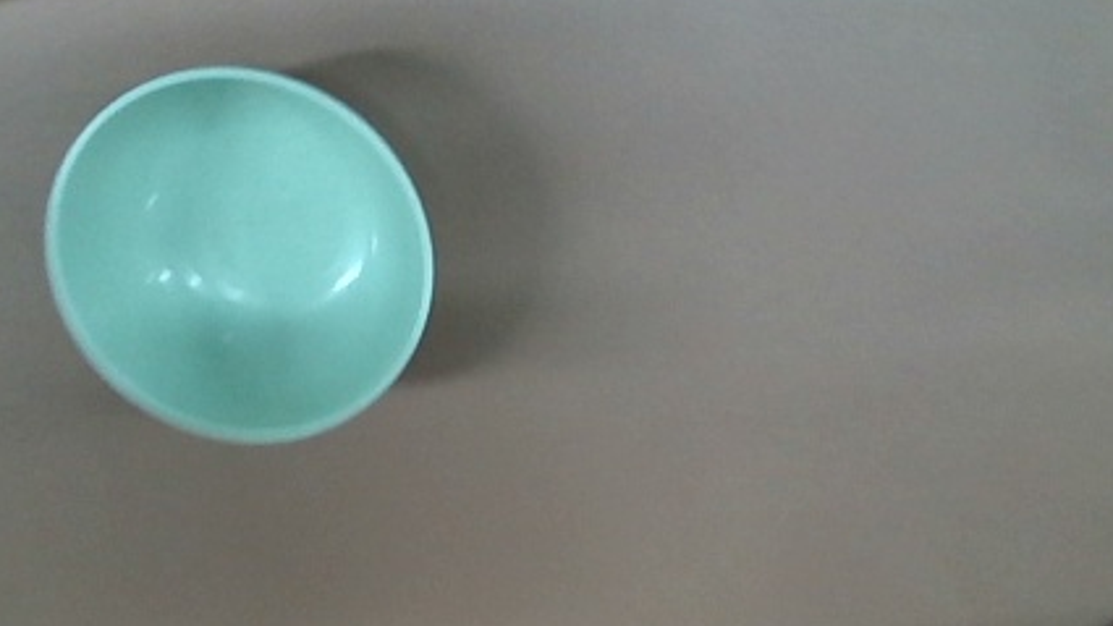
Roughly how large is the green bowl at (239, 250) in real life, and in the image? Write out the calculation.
Physical span: about 13.7 cm
Edge pixels: (48, 255), (430, 255)
Span in pixels = 430 - 48 = 382 px
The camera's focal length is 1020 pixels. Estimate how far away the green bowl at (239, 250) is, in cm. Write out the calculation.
Depth = focal length * physical span / span in pixels = 1020 * 13.7 / 382 = 36.6 cm
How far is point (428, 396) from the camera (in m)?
0.43
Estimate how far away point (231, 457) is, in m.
0.45
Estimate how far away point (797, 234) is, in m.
0.40
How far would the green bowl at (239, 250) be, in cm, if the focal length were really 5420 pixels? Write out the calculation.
Depth = focal length * physical span / span in pixels = 5420 * 13.7 / 382 = 194.4 cm
